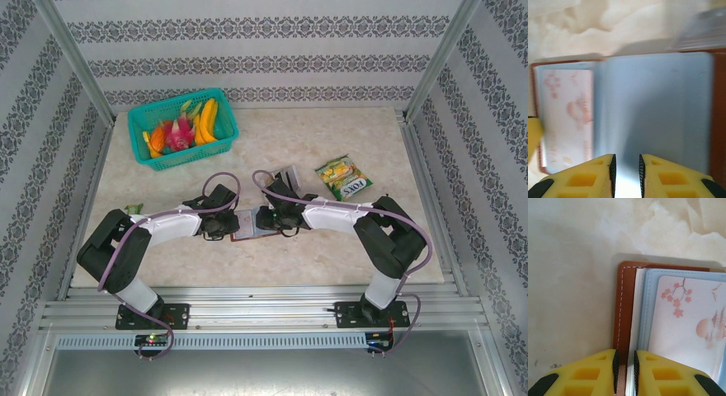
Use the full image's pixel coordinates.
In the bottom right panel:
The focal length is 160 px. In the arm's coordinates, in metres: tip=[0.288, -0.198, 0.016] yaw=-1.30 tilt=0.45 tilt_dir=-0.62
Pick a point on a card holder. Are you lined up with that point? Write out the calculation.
Card holder: pixel (623, 301)
Spot straight below the gripper: (625, 356)
Offset right in the image ≈ 0.000 m
Offset up in the image ≈ 0.033 m
Image right, in the arm's axes = (cos(yaw), sin(yaw)) = (cos(-1.30), sin(-1.30)) = (0.267, -0.964)
Image up, in the arm's axes = (-sin(yaw), cos(yaw)) = (0.964, 0.267)
Move = offset right × image right + offset up × image up = 0.000 × (0.267, -0.964) + 0.033 × (0.964, 0.267) = (0.032, 0.009) m
Target = tip + move = (0.288, -0.198) + (0.032, 0.009) = (0.320, -0.189) m
Distance to move = √(0.032² + 0.009²) = 0.033 m
Lined up (within 0.02 m)? 0.033 ≥ 0.02, so no
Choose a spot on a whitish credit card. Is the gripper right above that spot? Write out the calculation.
Whitish credit card: pixel (694, 321)
Spot straight below the gripper: (625, 356)
Offset right in the image ≈ 0.045 m
Offset up in the image ≈ 0.018 m
Image right, in the arm's axes = (cos(yaw), sin(yaw)) = (cos(-1.30), sin(-1.30)) = (0.267, -0.964)
Image up, in the arm's axes = (-sin(yaw), cos(yaw)) = (0.964, 0.267)
Move = offset right × image right + offset up × image up = 0.045 × (0.267, -0.964) + 0.018 × (0.964, 0.267) = (0.029, -0.039) m
Target = tip + move = (0.288, -0.198) + (0.029, -0.039) = (0.317, -0.237) m
Distance to move = √(0.029² + (-0.039)²) = 0.049 m
Lined up (within 0.02 m)? 0.049 ≥ 0.02, so no
